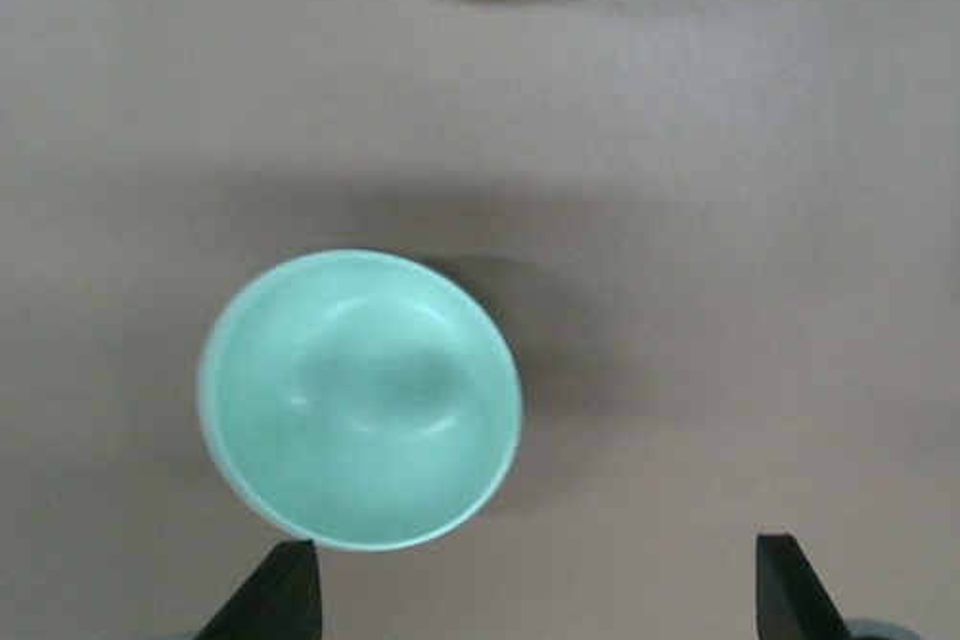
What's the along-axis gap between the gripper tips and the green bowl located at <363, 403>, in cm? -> approximately 20.0 cm
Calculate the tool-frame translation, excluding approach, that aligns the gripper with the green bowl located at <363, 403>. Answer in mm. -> left 98 mm / down 24 mm
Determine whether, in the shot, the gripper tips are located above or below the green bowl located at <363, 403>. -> below
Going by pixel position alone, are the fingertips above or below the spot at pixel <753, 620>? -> above
